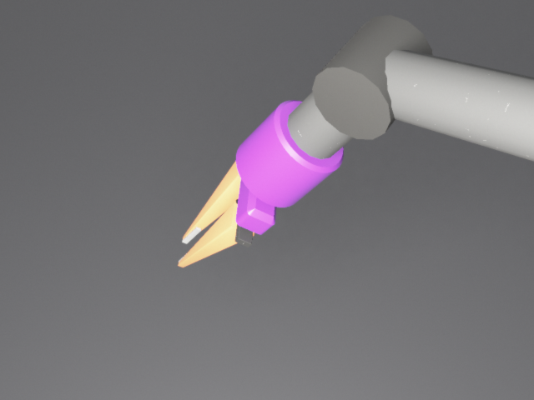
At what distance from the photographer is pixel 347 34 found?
129.6 centimetres

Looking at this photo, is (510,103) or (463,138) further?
(463,138)

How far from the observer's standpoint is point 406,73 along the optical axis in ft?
1.451

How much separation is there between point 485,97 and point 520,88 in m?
0.019

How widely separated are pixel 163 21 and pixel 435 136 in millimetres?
559

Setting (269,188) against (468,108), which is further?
(269,188)

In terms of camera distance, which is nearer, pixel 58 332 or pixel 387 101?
pixel 387 101

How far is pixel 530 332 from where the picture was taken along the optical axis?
0.893m

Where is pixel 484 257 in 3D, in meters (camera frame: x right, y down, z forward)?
(0.291, 0.078, 0.969)

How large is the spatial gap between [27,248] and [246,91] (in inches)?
17.23

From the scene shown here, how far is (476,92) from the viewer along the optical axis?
40.9cm

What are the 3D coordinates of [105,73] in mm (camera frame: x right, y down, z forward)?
(-280, -220, 1256)

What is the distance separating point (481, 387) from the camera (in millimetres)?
850

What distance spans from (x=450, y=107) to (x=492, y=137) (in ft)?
0.101

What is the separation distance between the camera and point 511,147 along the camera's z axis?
0.401 meters

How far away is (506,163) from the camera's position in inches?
42.41

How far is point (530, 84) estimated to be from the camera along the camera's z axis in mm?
394

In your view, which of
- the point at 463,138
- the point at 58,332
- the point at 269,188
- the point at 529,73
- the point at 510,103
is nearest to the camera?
the point at 510,103

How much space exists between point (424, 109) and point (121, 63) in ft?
3.039

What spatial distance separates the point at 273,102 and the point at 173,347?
0.465m

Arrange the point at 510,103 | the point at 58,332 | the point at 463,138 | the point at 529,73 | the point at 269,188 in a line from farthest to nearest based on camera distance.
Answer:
1. the point at 529,73
2. the point at 58,332
3. the point at 269,188
4. the point at 463,138
5. the point at 510,103

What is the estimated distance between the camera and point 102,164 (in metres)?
1.114

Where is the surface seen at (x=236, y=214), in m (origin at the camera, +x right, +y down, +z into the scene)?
(-0.024, 0.011, 0.563)
